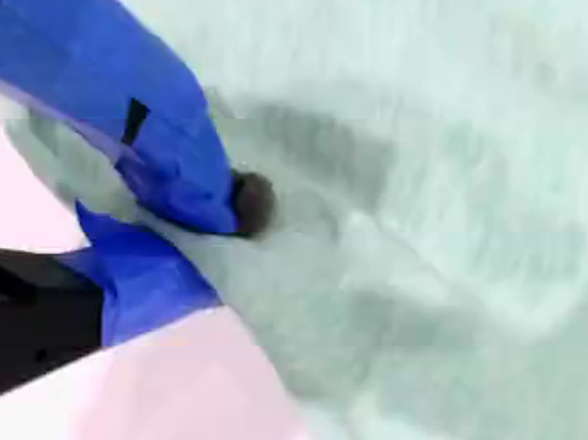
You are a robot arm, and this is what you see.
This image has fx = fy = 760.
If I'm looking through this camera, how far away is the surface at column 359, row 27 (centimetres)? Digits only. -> 12.1
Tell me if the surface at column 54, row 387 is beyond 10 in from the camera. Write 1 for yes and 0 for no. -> 0
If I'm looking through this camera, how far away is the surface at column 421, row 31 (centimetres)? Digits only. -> 11.6
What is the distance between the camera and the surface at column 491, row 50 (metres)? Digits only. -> 0.109
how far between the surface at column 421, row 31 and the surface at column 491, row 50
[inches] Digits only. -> 0.5
